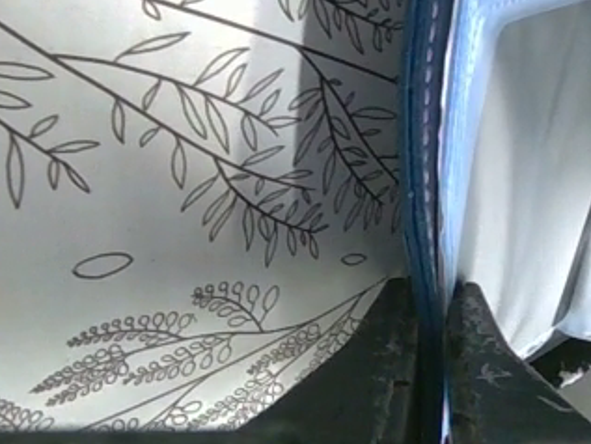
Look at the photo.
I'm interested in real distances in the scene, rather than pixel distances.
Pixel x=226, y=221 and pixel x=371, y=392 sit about four centimetres from each other.
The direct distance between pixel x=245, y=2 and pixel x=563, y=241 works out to nine centimetres.
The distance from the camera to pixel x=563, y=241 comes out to sixteen centimetres.
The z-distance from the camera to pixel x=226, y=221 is twelve centimetres.
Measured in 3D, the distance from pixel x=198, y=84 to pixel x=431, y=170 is three centimetres.
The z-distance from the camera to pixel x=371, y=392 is nine centimetres.
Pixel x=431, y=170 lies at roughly eleven centimetres from the camera.
